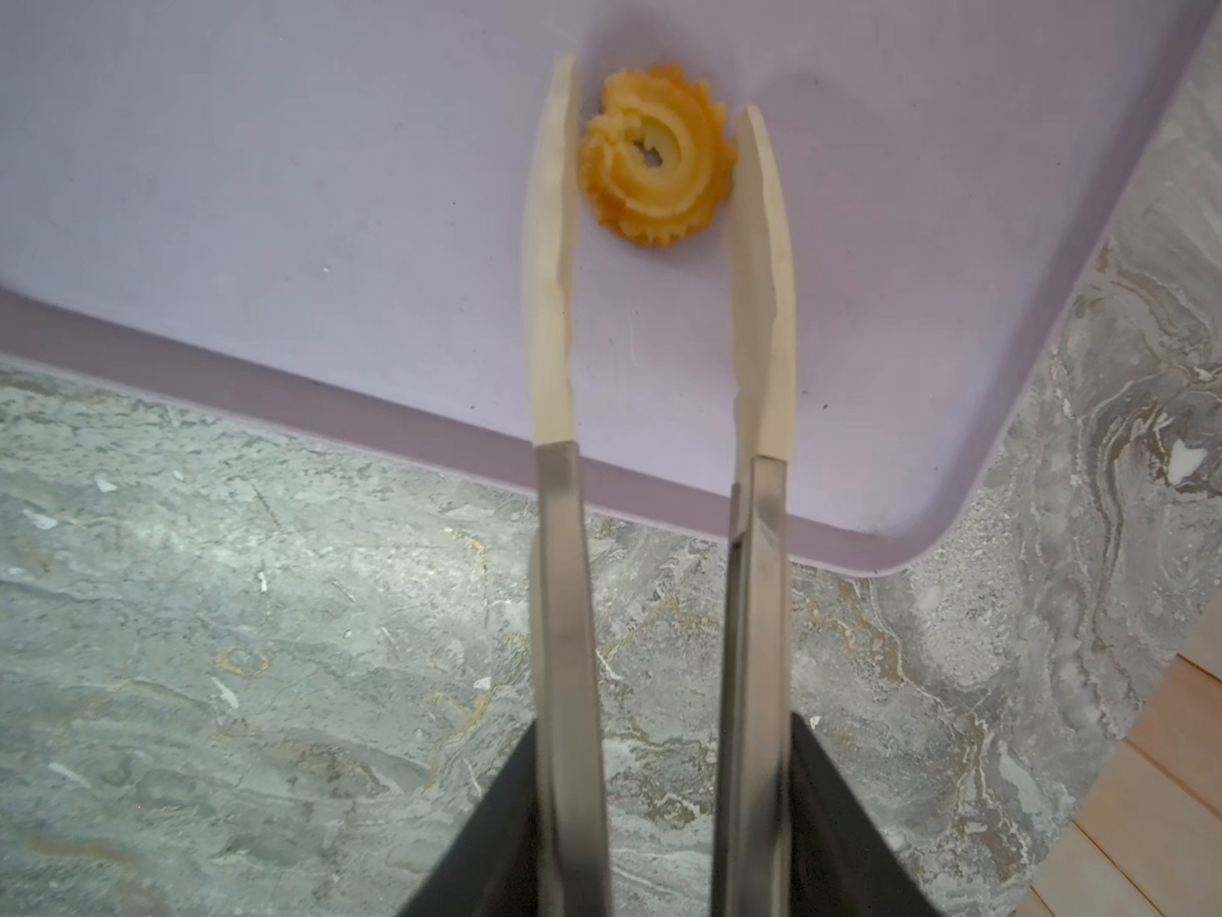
**Let's figure out how wide the yellow swirl cookie at (657,154) is. (Unit: cm)**
3.8

**In three-dimensional space, how far apart are the yellow swirl cookie at (657,154) and the lilac tray at (250,173) in cm?**
9.9

